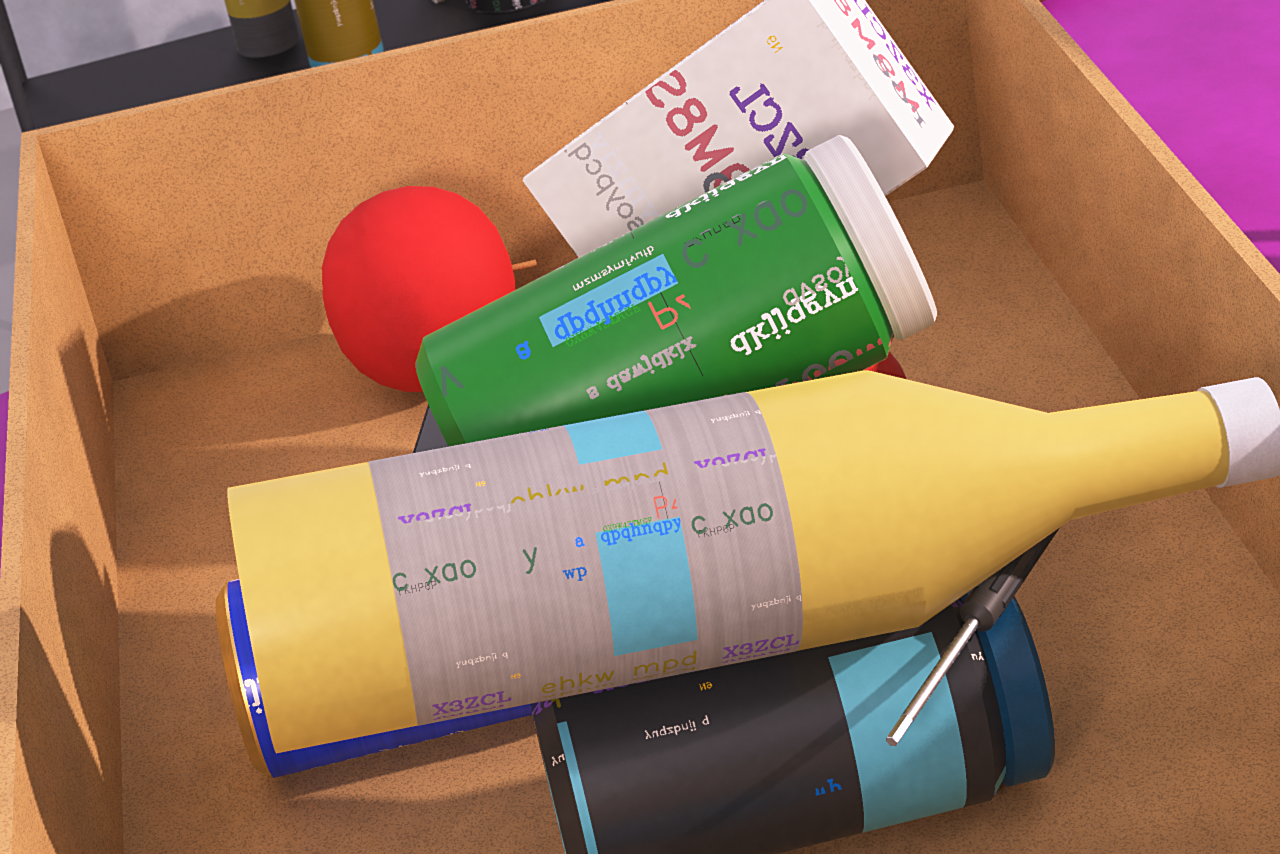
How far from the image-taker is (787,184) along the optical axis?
793 mm

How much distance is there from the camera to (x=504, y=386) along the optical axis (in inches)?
31.03

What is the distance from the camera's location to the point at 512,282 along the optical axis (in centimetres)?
104.6

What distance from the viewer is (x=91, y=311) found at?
109.9 cm

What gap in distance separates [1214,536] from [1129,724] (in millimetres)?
104

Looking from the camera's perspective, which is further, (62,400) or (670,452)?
(62,400)

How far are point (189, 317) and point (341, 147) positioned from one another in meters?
0.100

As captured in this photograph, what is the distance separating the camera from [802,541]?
71.8cm

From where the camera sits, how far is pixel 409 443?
103.5 centimetres

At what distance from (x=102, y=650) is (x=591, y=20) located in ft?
1.120

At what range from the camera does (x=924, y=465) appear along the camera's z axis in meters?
0.725

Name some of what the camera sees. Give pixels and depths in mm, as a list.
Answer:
- bottle (682,538): 714 mm

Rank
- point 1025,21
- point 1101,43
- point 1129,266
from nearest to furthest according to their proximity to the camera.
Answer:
point 1129,266 < point 1025,21 < point 1101,43

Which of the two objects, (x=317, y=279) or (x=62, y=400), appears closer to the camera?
(x=62, y=400)

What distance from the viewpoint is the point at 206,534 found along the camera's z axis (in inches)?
39.44

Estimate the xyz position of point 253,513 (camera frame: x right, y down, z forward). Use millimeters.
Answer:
(-106, 24, 714)

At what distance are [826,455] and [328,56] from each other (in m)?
1.715

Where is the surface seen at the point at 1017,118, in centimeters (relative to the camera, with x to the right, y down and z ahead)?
(15.3, -12.5, 106.2)
